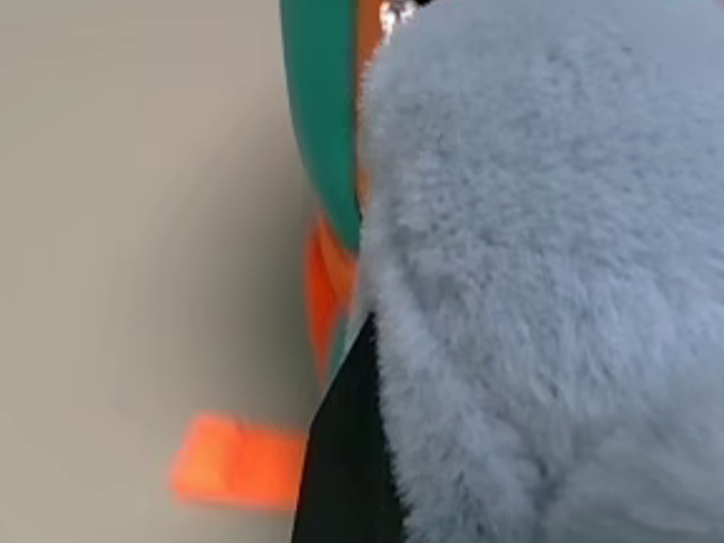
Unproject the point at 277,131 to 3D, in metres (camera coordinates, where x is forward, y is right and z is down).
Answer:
(0.417, -0.034, -0.058)

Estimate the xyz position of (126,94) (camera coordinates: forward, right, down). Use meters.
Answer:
(0.433, -0.099, -0.076)

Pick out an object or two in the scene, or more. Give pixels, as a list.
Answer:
- grey plush charm [599, 287]

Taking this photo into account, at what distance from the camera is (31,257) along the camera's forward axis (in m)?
0.360

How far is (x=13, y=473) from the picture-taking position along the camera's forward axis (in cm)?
29.5

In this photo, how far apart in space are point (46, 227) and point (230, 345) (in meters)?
0.091

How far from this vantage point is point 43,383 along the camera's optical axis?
1.046 ft

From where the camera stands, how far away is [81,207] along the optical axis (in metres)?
0.379

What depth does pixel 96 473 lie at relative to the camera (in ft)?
0.969

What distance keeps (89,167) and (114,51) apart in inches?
3.36

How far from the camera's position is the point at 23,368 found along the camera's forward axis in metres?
0.323

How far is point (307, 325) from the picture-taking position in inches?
13.25

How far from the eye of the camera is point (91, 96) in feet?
1.414

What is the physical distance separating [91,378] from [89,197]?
90 mm

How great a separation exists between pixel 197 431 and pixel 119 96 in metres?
0.183
